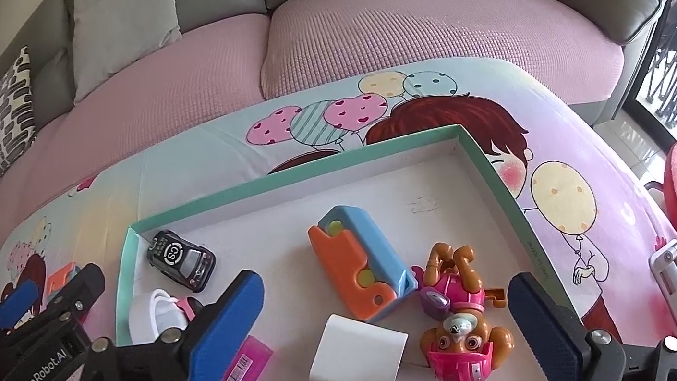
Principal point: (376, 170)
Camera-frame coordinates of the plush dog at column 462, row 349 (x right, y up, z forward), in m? (0.037, -0.077, 0.122)
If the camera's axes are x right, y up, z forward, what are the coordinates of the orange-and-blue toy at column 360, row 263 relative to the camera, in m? (-0.013, -0.042, 0.159)
